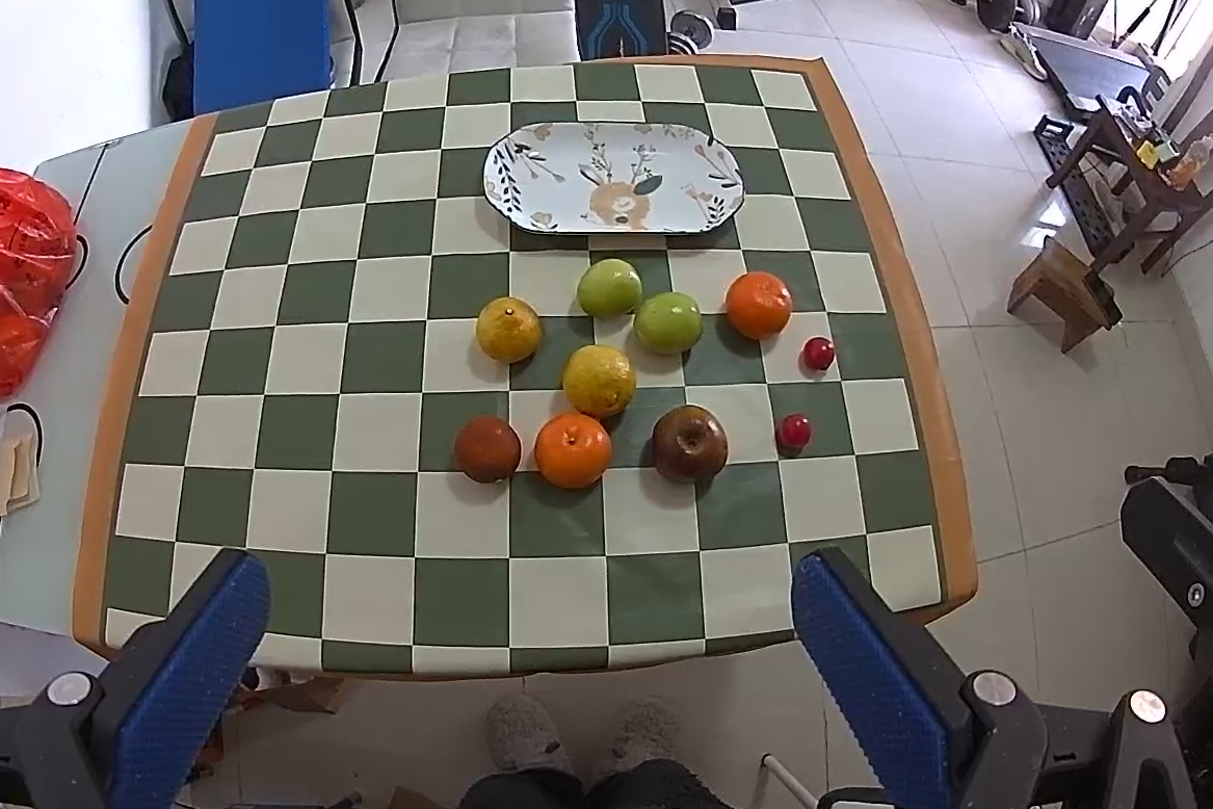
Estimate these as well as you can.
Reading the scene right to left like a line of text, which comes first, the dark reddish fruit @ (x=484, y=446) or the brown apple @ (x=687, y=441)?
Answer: the brown apple
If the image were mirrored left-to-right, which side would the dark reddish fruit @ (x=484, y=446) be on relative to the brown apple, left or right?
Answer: right
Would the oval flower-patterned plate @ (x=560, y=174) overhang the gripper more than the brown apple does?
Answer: yes
